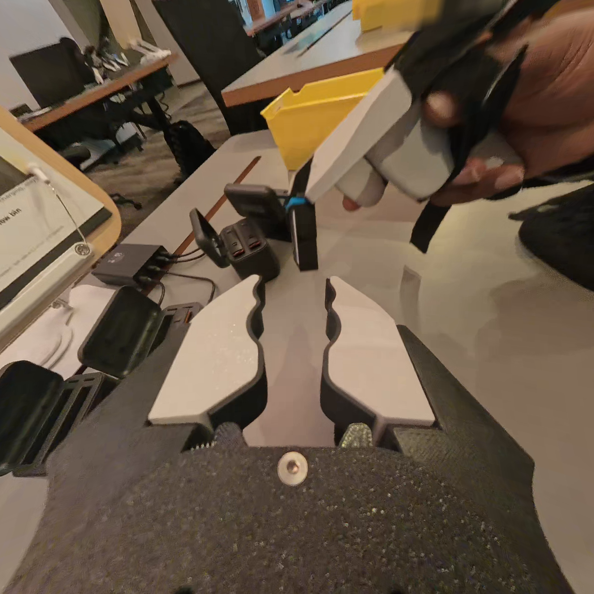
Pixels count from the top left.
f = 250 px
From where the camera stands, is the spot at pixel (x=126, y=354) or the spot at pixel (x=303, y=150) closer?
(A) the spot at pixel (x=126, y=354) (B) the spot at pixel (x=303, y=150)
A

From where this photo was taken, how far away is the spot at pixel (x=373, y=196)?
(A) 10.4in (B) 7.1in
B

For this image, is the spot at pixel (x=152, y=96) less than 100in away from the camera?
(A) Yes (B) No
A

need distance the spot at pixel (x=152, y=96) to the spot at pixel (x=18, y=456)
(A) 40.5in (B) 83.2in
B

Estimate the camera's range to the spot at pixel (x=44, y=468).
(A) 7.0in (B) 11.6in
A

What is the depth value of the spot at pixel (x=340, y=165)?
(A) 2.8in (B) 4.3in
B

